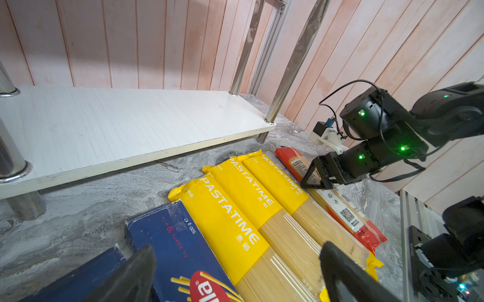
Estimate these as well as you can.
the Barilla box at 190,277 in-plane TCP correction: 5 centimetres to the left; 9 centimetres down
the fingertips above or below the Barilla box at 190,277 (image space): above
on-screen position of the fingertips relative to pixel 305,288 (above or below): above
